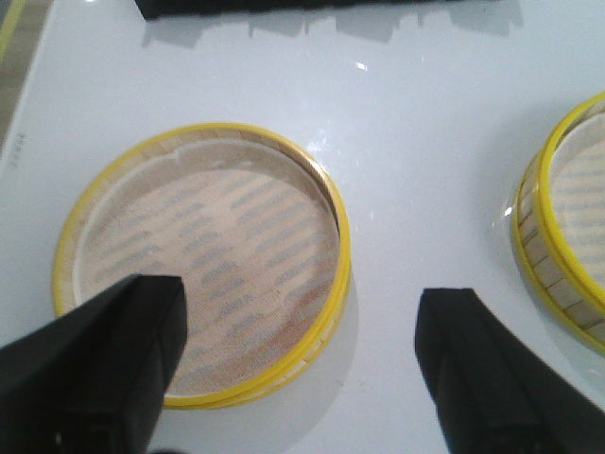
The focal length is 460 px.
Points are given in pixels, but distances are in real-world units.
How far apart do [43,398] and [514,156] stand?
41.5 centimetres

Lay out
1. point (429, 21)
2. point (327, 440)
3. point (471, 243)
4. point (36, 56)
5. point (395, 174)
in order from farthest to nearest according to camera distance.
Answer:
point (36, 56), point (429, 21), point (395, 174), point (471, 243), point (327, 440)

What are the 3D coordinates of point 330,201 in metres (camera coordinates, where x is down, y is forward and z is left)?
(-0.003, 0.362, -0.021)

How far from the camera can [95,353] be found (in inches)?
3.32

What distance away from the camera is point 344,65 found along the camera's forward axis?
18.65 inches

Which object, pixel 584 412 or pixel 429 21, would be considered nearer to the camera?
pixel 584 412

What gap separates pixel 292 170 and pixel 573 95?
0.885 ft

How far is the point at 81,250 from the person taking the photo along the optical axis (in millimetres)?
380

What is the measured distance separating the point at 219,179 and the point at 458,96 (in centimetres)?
23.9

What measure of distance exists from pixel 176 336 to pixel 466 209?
0.339 m

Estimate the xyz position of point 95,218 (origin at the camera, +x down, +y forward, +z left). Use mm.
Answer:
(10, 391, 174)

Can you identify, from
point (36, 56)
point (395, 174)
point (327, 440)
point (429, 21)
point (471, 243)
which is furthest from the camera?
point (36, 56)

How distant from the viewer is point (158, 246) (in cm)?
40.0

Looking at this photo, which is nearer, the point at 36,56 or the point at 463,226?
the point at 463,226

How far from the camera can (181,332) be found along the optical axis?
0.107 metres

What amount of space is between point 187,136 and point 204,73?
11.9cm

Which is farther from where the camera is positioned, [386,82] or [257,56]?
[257,56]

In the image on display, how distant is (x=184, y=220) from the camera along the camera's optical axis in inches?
16.08

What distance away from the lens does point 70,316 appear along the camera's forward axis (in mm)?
88

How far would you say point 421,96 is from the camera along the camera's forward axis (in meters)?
0.448

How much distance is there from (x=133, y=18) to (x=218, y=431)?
0.445m

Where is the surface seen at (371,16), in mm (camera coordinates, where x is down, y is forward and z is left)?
(-202, 497, -72)

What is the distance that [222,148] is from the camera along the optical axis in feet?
1.357
